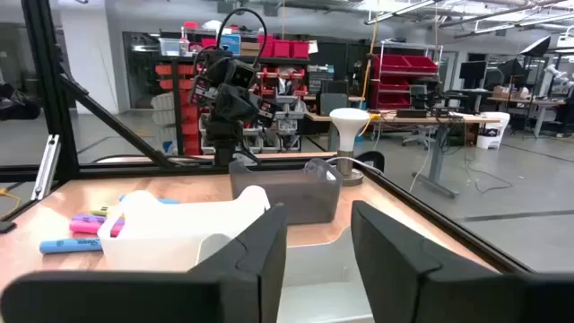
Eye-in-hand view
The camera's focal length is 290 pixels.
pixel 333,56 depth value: 164 inches
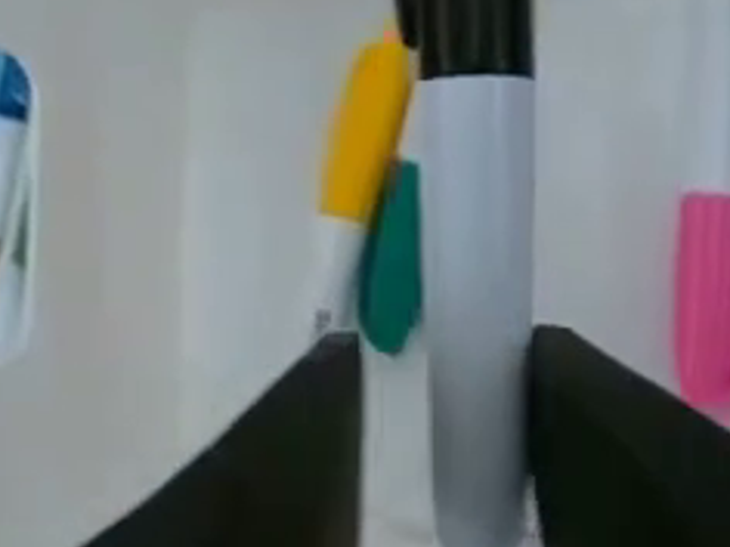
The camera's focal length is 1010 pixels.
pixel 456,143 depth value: 4 inches
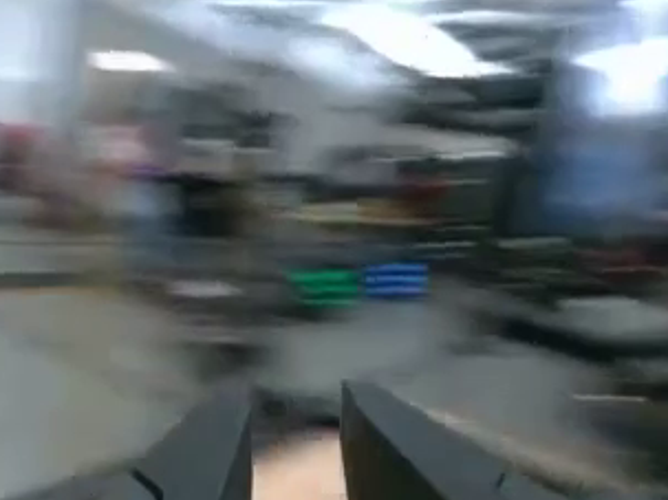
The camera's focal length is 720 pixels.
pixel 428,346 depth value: 149 inches
